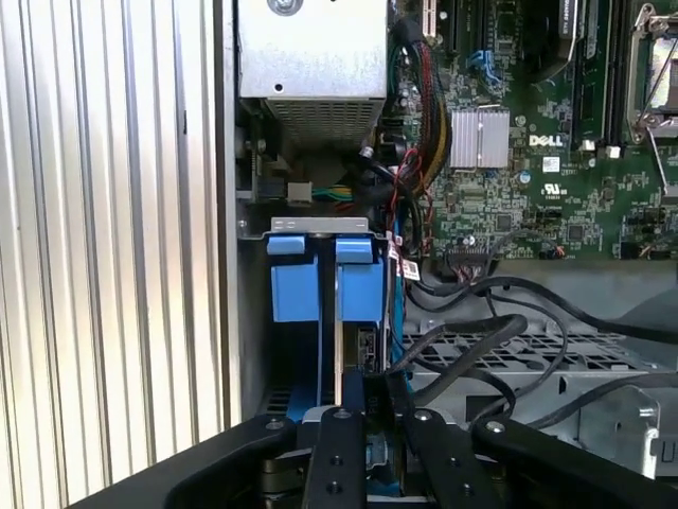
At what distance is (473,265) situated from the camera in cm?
32.8

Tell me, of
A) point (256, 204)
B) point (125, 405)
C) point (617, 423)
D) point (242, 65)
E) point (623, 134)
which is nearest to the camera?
point (242, 65)

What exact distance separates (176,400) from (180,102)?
0.243 m

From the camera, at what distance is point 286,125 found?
0.225 m

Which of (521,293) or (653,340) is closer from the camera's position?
(653,340)

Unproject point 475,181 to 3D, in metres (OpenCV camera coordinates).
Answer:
(0.106, -0.061, 0.325)

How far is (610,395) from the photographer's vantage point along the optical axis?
23.3 centimetres

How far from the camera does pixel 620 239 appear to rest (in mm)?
336

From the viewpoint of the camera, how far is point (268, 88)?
17.4 cm

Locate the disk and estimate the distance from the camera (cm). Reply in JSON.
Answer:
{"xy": [338, 350], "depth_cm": 20.2}

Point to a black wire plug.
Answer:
(366,348)

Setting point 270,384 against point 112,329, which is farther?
point 112,329

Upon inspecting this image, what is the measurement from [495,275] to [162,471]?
306 millimetres

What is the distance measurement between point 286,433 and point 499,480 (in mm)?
51

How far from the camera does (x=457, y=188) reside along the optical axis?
32.5cm

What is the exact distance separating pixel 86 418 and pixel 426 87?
1.196 feet

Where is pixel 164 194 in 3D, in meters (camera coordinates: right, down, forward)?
(-0.139, -0.053, 0.335)

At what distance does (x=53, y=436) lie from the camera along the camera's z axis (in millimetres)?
346

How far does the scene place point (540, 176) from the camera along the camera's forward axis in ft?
1.071
